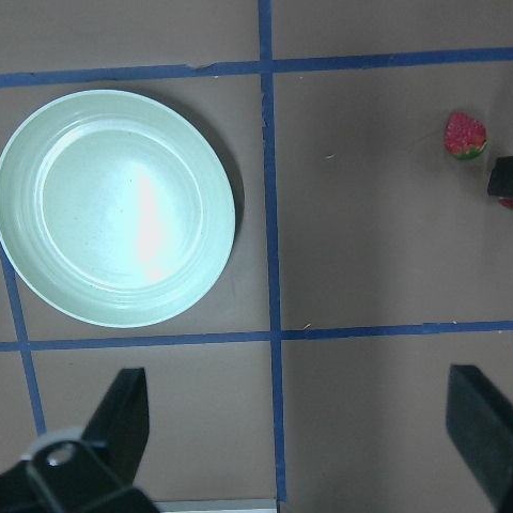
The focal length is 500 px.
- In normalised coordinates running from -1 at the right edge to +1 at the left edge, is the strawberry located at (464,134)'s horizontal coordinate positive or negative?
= negative
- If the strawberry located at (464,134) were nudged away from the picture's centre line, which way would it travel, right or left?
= right
